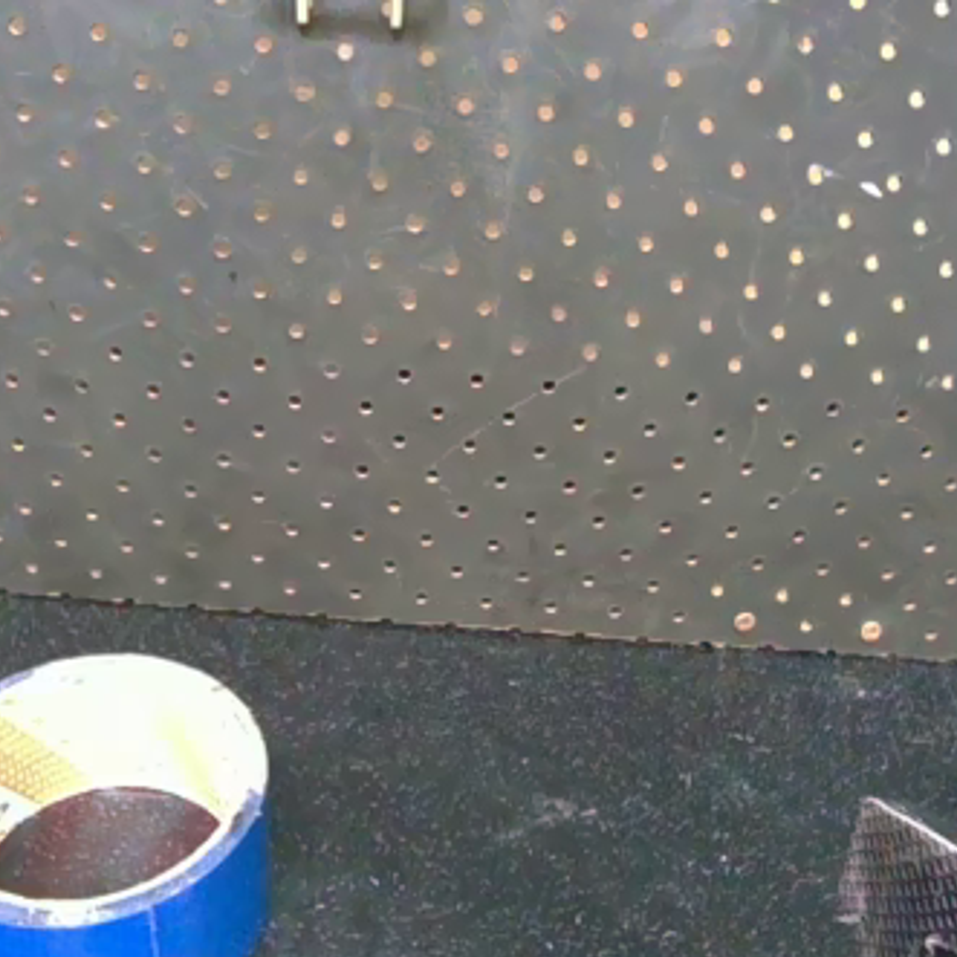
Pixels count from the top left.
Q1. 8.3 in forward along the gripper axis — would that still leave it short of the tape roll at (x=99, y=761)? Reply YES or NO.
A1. NO.

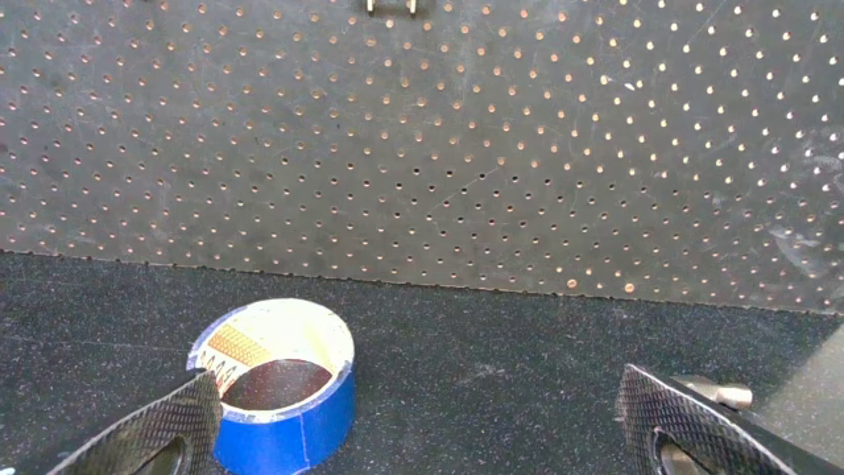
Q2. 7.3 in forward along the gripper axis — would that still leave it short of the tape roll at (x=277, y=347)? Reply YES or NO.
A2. NO.

